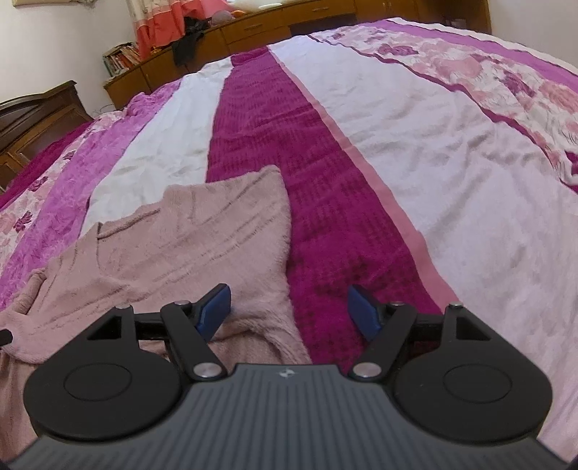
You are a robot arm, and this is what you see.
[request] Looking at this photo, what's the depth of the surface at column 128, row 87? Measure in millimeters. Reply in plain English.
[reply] The distance between the lens and the surface at column 128, row 87 is 1850 millimeters.
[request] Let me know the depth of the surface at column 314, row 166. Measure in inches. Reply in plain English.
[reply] The surface at column 314, row 166 lies at roughly 11.3 inches from the camera.
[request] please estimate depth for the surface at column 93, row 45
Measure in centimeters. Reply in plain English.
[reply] The estimated depth of the surface at column 93, row 45 from the camera is 159.5 centimeters.
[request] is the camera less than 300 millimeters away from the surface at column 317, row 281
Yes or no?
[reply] yes
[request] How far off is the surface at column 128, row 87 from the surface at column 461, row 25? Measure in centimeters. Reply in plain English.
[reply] A straight line from the surface at column 461, row 25 to the surface at column 128, row 87 would be 282.7 centimeters long.
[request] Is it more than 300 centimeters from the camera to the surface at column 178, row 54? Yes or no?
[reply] no
